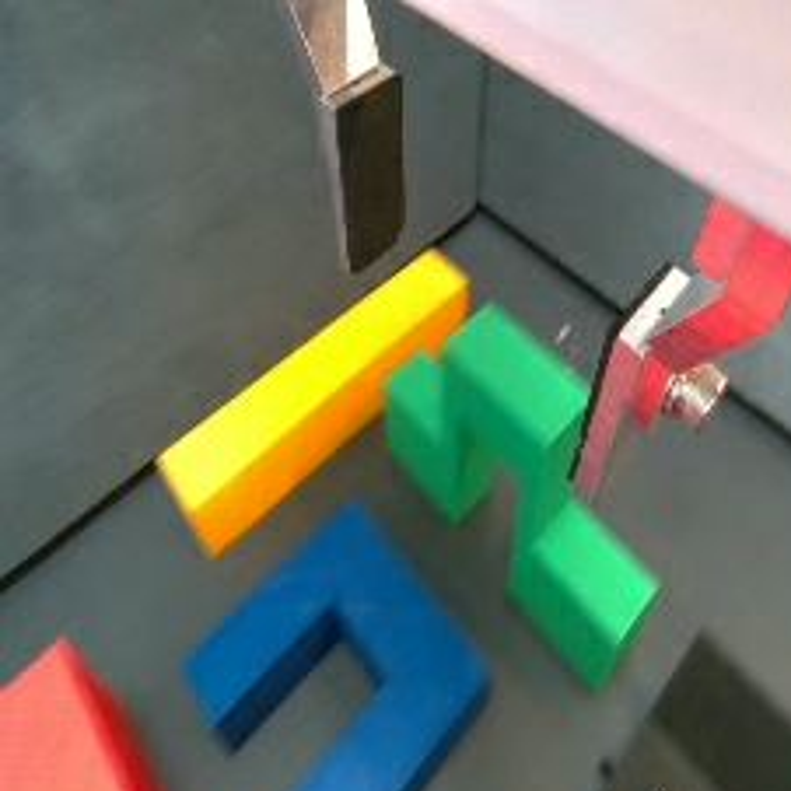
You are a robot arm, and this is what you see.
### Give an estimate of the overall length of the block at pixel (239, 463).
20.0 centimetres

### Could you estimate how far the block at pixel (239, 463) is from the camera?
29.0 centimetres

